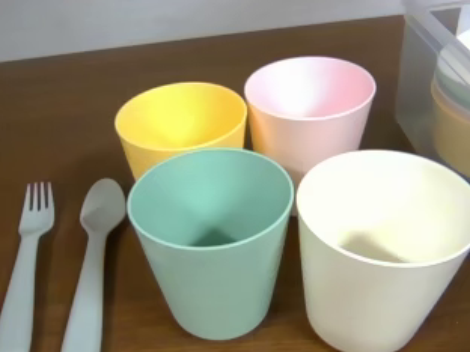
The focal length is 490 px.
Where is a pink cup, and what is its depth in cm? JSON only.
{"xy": [309, 94], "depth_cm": 32.3}
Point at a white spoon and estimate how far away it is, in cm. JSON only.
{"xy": [101, 212], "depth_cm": 35.2}
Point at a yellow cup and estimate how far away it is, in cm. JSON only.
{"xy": [186, 116], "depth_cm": 32.0}
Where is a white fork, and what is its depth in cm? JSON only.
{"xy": [11, 339], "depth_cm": 28.4}
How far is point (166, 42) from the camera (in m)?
0.57
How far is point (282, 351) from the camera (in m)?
0.26
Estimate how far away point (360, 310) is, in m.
0.22
